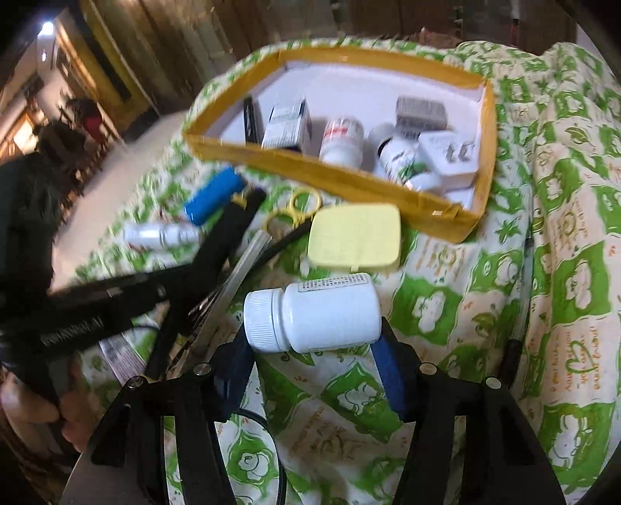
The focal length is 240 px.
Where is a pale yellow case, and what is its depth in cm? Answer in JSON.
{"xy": [359, 237], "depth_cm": 14.9}
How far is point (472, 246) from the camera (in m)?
0.141
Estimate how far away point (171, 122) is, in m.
1.655
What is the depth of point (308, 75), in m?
0.273
